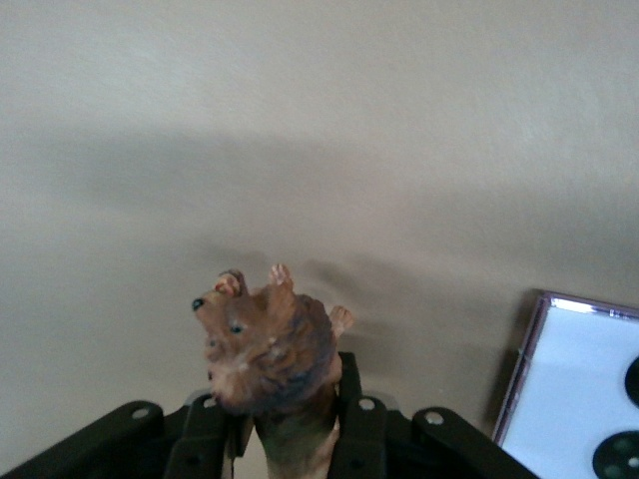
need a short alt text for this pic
Brown animal figurine between black gripper fingers, seen from the wrist camera.
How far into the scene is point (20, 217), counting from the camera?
The camera is 202 mm from point (20, 217).
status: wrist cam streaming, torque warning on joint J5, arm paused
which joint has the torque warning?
J5
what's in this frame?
A black two-fingered gripper has a small brown furry-looking animal figurine between its fingers over a plain pale surface, with part of a white panel with dark round spots at the right edge.
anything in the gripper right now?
a small brown animal figurine
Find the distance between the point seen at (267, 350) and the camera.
I'd estimate 92 mm.
